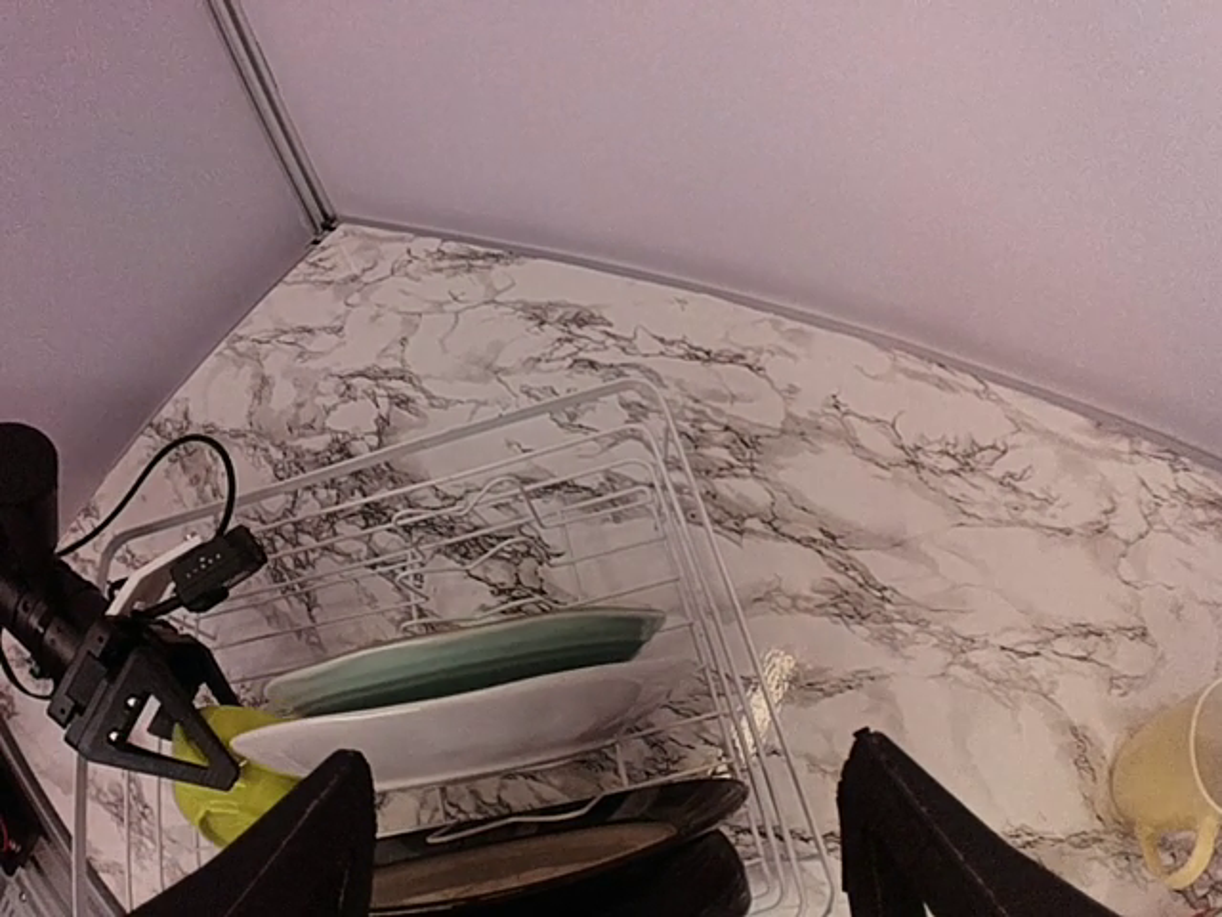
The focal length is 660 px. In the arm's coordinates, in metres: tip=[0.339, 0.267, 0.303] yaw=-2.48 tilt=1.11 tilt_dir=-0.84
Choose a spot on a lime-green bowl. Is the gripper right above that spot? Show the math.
Lime-green bowl: pixel (222, 812)
Going straight down, the gripper lands at: (651, 833)
Gap right in the image ≈ -0.226 m
Gap up in the image ≈ 0.002 m
Image right, in the arm's axes = (cos(yaw), sin(yaw)) = (cos(-2.48), sin(-2.48)) = (-0.789, -0.614)
Image up, in the arm's axes = (-sin(yaw), cos(yaw)) = (0.614, -0.789)
Move = gap right × image right + gap up × image up = -0.226 × (-0.789, -0.614) + 0.002 × (0.614, -0.789) = (0.180, 0.137) m
New position = tip + move = (0.339, 0.267) + (0.180, 0.137) = (0.519, 0.404) m
Length of the move = √(0.180² + 0.137²) = 0.226 m
Lined up (within 0.02 m)? 0.226 ≥ 0.02, so no
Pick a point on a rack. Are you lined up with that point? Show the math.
Rack: pixel (562, 505)
Going straight down, the gripper lands at: (651, 833)
Gap right in the image ≈ -0.067 m
Gap up in the image ≈ 0.245 m
Image right, in the arm's axes = (cos(yaw), sin(yaw)) = (cos(-2.48), sin(-2.48)) = (-0.789, -0.614)
Image up, in the arm's axes = (-sin(yaw), cos(yaw)) = (0.614, -0.789)
Move = gap right × image right + gap up × image up = -0.067 × (-0.789, -0.614) + 0.245 × (0.614, -0.789) = (0.203, -0.152) m
New position = tip + move = (0.339, 0.267) + (0.203, -0.152) = (0.542, 0.115) m
Length of the move = √(0.203² + (-0.152)²) = 0.254 m
Lined up (within 0.02 m)? 0.254 ≥ 0.02, so no
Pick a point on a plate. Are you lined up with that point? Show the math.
Plate: pixel (510, 650)
Going straight down, the gripper lands at: (651, 833)
Gap right in the image ≈ -0.046 m
Gap up in the image ≈ 0.063 m
Image right, in the arm's axes = (cos(yaw), sin(yaw)) = (cos(-2.48), sin(-2.48)) = (-0.789, -0.614)
Image up, in the arm's axes = (-sin(yaw), cos(yaw)) = (0.614, -0.789)
Move = gap right × image right + gap up × image up = -0.046 × (-0.789, -0.614) + 0.063 × (0.614, -0.789) = (0.075, -0.021) m
New position = tip + move = (0.339, 0.267) + (0.075, -0.021) = (0.414, 0.246) m
Length of the move = √(0.075² + (-0.021)²) = 0.078 m
Lined up (within 0.02 m)? 0.078 ≥ 0.02, so no
